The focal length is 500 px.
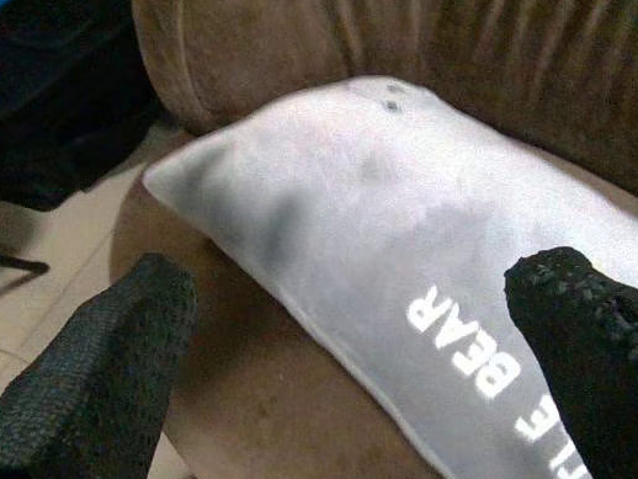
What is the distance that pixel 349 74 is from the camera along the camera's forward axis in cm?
55.7

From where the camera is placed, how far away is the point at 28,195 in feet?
3.348

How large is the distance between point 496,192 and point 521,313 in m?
0.227

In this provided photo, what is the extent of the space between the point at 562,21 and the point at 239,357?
0.446 meters

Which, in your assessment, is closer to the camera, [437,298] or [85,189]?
[437,298]

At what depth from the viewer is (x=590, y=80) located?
0.507 metres

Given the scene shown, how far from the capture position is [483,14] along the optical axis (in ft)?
1.691

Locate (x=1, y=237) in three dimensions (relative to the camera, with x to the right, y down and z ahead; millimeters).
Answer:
(-624, -4, 974)

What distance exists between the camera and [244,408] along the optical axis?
0.408 metres

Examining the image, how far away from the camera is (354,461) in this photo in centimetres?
38.5

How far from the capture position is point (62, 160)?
3.137 ft

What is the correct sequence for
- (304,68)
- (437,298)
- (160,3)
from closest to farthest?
1. (437,298)
2. (160,3)
3. (304,68)

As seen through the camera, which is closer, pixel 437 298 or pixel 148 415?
pixel 148 415

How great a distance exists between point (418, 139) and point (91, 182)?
0.883 meters

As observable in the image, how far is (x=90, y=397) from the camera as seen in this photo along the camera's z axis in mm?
61

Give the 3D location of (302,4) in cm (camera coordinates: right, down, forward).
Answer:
(-1.6, -22.8, 48.6)

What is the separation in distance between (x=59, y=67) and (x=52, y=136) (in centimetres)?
12.3

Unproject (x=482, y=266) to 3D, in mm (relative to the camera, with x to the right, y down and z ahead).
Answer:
(90, 15, 277)

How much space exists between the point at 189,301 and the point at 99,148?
1017 millimetres

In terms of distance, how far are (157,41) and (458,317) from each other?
1.172ft

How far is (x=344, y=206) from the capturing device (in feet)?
1.027

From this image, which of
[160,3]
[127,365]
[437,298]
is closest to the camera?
[127,365]
